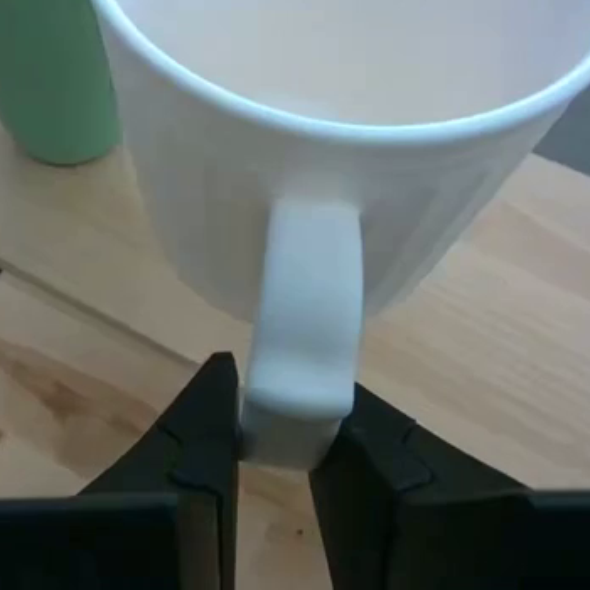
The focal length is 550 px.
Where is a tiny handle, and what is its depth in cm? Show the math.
Location: (307, 322)
Edges: (290, 466), (321, 201)
Size in the image = √((321 − 290)² + (466 − 201)²) = 267 px
True size ≈ 3.9 cm
Depth = focal length × true size ÷ size in the image = 550 × 3.9 ÷ 267 = 8.0 cm
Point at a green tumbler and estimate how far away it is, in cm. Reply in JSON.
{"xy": [22, 24], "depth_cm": 19.5}
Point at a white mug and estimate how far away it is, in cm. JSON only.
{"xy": [337, 107], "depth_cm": 13.7}
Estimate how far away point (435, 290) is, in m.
0.251
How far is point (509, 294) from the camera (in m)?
0.253
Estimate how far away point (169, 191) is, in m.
0.097
